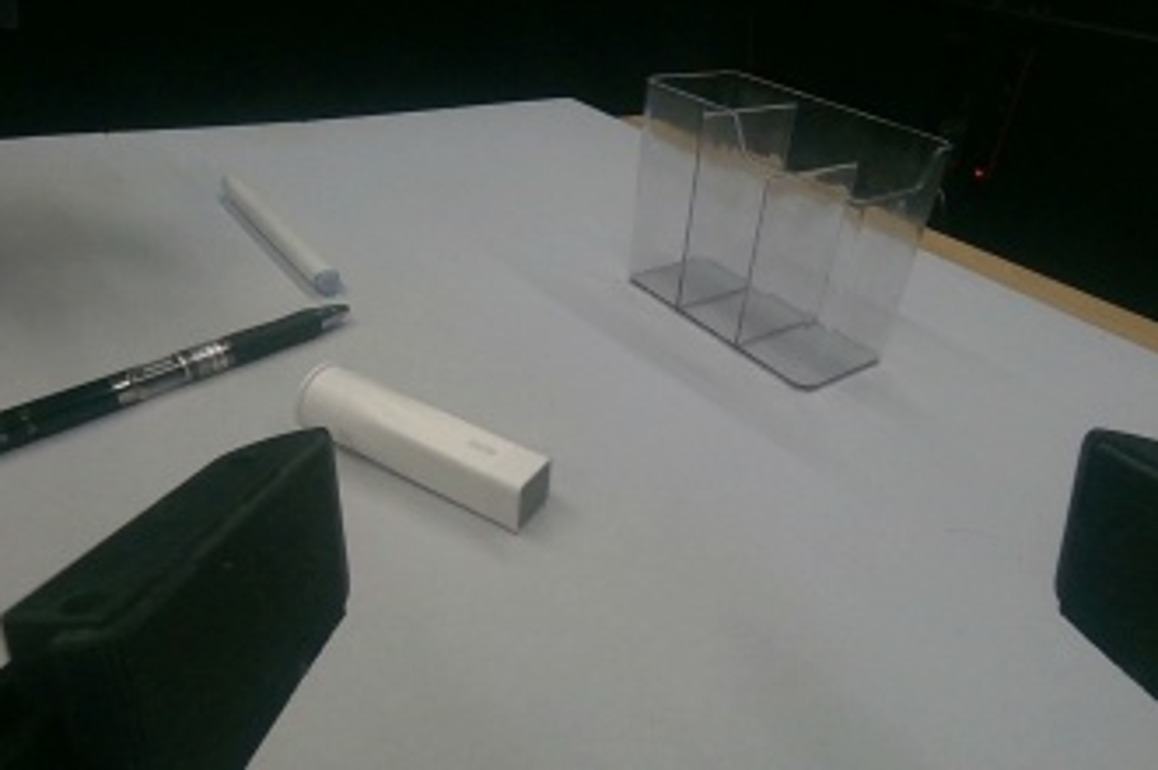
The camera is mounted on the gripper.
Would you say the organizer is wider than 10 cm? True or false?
true
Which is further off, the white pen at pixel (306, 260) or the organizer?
the white pen
